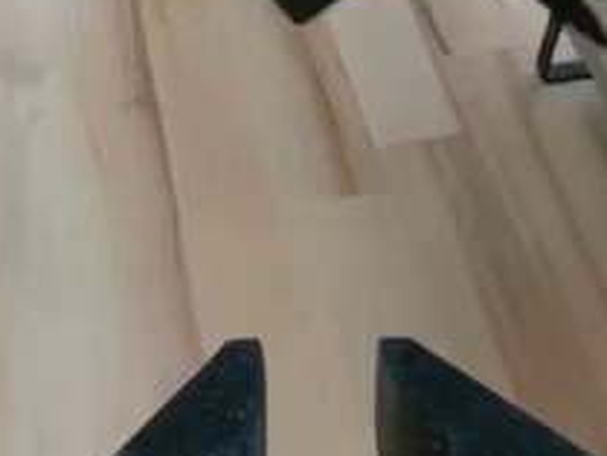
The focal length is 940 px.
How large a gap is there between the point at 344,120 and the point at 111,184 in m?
0.112

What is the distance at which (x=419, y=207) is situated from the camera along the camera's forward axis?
413 millimetres

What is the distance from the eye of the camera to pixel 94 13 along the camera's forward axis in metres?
0.481

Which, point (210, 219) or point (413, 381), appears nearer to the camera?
point (413, 381)

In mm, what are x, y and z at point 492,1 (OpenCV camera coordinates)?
(98, -119, 497)

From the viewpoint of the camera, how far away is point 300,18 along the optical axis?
29.4cm

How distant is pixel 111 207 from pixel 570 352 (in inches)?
7.81

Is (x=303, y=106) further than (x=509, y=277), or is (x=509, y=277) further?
(x=303, y=106)

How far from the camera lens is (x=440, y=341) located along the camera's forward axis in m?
0.373

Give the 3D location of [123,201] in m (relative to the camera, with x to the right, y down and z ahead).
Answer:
(-0.080, -0.012, 0.408)

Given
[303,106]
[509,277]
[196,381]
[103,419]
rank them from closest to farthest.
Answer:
[196,381] < [103,419] < [509,277] < [303,106]

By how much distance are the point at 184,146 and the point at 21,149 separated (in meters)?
0.075

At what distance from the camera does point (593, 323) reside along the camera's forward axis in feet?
1.249

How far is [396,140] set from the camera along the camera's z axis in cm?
43.5

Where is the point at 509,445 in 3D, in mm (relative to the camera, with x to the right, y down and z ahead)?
(17, 18, 79)

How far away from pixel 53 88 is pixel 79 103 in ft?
0.055

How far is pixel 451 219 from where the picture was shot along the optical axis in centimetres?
40.9

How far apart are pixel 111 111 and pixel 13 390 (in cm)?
14.8

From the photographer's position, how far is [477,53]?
47.2cm

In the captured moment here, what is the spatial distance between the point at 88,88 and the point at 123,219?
0.272 ft

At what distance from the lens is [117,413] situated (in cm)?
34.8

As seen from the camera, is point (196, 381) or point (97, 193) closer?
point (196, 381)

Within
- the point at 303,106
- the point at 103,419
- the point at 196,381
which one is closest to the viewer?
the point at 196,381
